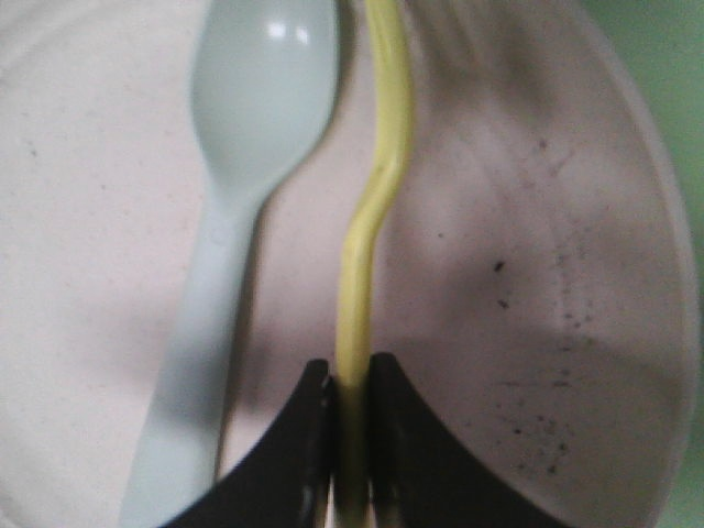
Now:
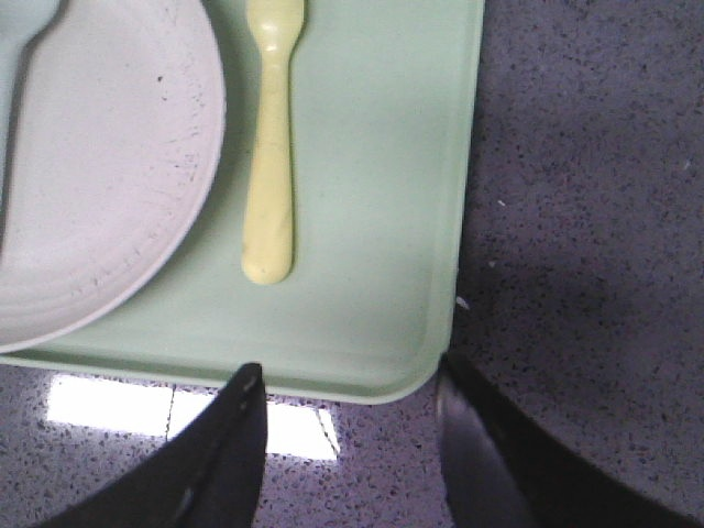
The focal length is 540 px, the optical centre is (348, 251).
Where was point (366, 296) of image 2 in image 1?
out of view
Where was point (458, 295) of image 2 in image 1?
out of view
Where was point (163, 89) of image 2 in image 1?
[503, 287]
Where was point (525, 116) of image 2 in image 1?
out of view
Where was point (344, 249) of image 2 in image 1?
out of view
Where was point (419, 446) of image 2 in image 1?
out of view
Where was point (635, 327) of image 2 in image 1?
out of view
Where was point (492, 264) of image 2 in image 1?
out of view
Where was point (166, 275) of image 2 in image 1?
out of view
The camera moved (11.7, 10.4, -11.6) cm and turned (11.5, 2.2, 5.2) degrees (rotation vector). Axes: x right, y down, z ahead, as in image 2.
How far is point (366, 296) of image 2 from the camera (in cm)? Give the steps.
In image 1: out of view, so can't triangulate
Estimated depth ≈ 24.0 cm
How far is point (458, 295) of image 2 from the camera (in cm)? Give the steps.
In image 1: out of view, so can't triangulate
Estimated depth ≈ 24.2 cm
